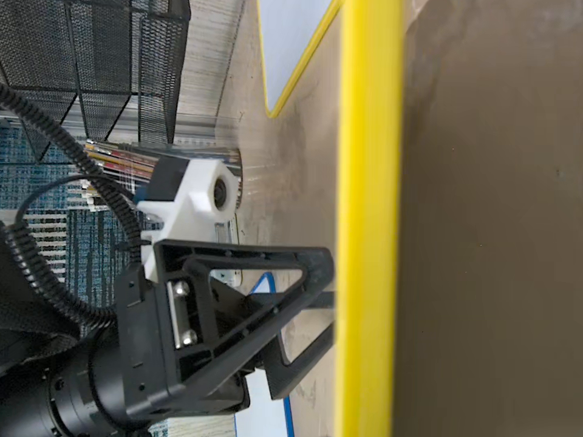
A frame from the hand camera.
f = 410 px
1. Looking at this photo, what's the depth of the spot at 310,1? (in millimeters)
337 mm.
2. How far does the camera sit from the spot at 279,326? (in millimeters)
193 mm.
3. Give the depth of the spot at 152,82 relative to the camera. (in millimeters)
735 mm.
4. Find the depth of the spot at 115,94. (in millimeters)
760 mm.
5. I'm checking: the spot at 8,197 further than 300 mm from the camera?
Yes.
6. Tell me how far into the scene the spot at 97,274 sits, measured from the camera. (in millimeters)
764 mm.
